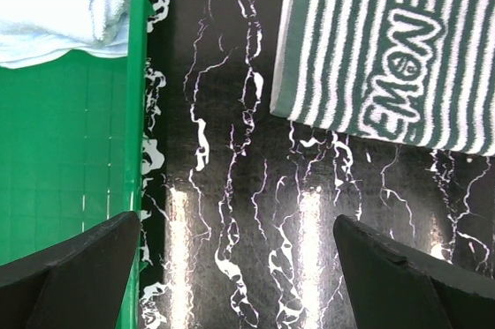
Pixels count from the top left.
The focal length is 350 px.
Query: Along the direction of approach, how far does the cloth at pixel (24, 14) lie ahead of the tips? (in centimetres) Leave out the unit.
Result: 21.1
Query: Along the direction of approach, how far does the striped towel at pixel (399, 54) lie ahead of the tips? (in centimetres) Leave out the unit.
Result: 23.5
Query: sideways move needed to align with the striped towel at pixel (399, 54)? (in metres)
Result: 0.158 to the right
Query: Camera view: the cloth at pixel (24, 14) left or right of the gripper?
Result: left
